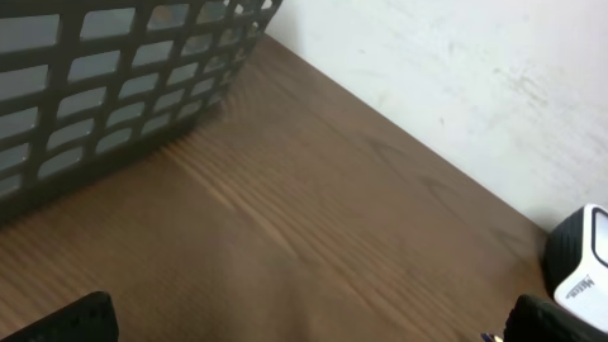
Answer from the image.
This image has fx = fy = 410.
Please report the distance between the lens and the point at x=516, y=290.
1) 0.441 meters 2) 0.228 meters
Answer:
1
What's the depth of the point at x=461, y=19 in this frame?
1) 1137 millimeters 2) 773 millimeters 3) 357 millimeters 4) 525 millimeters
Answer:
4
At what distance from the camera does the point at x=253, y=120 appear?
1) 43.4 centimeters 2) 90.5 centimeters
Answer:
1
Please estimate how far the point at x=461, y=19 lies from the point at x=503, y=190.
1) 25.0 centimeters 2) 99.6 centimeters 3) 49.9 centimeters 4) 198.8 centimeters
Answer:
1
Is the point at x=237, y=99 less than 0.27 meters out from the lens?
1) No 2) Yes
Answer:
1
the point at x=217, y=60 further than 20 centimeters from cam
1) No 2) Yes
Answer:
2
